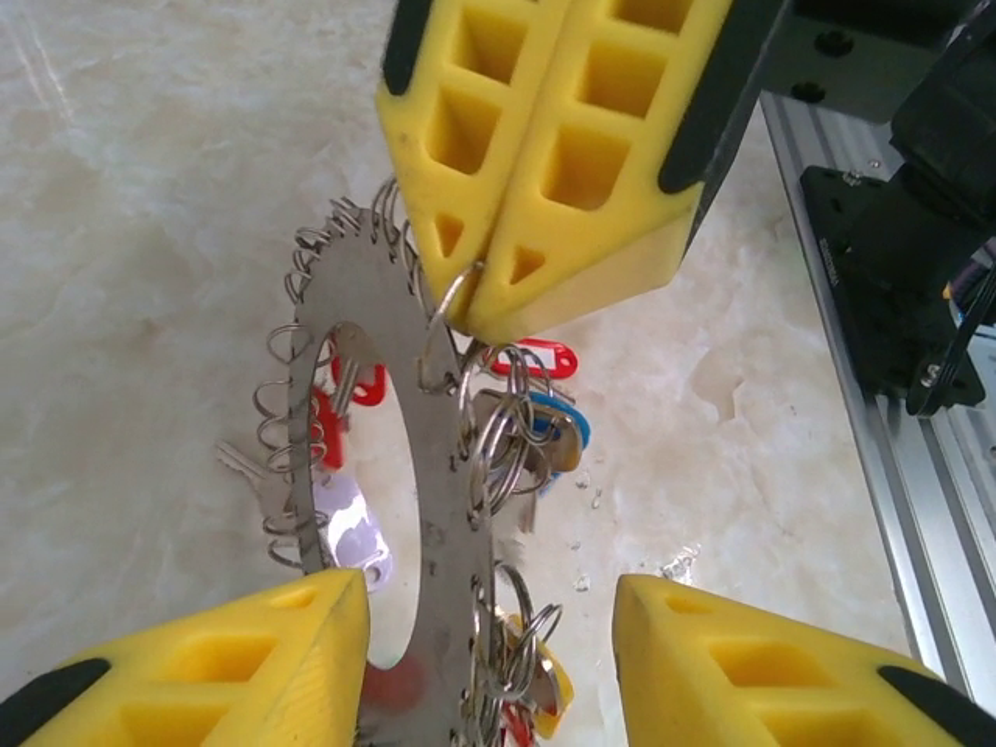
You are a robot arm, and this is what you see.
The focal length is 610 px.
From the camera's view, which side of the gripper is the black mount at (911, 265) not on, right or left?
Left.

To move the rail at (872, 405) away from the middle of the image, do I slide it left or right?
Right.

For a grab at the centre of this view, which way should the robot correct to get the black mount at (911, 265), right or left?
Right.

